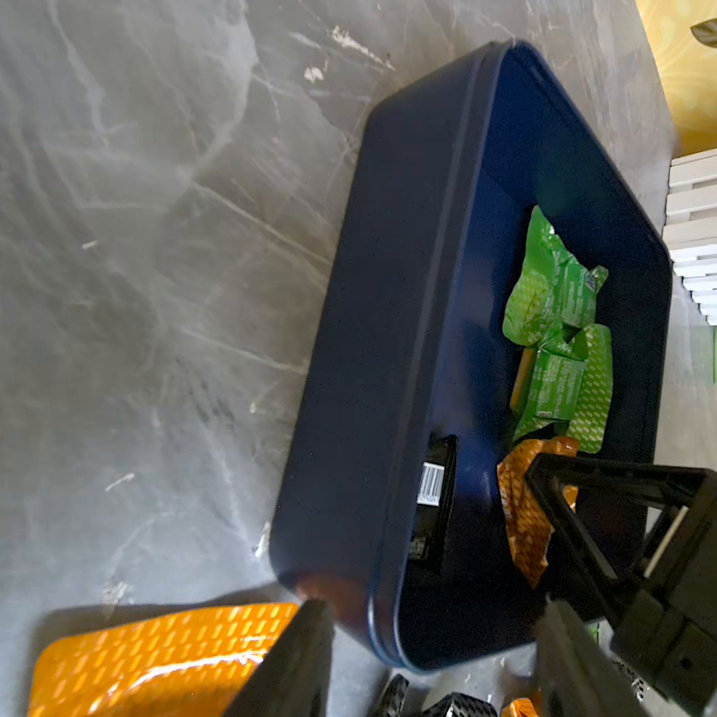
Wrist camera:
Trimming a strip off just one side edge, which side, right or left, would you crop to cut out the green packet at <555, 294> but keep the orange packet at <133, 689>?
right
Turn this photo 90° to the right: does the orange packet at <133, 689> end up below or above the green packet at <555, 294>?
above
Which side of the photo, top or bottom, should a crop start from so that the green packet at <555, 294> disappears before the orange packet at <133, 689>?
top
